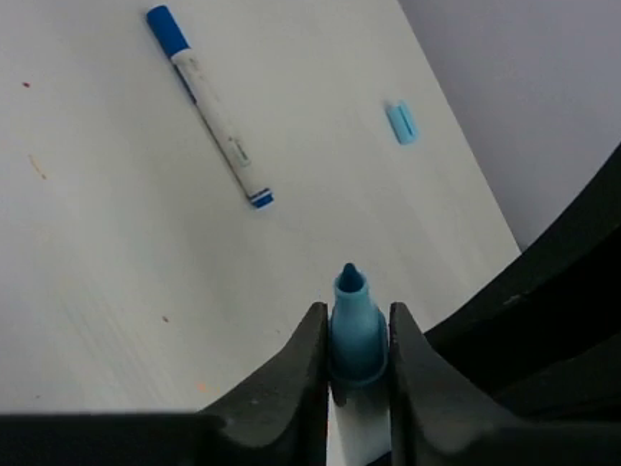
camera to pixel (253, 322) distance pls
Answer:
0.353 m, roughly.
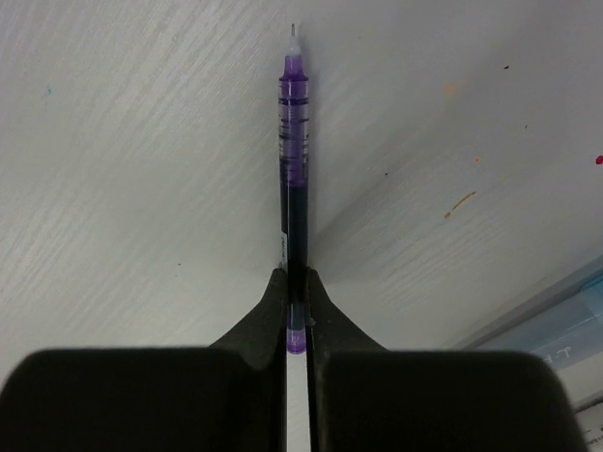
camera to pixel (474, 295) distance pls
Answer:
0.149 m, roughly.
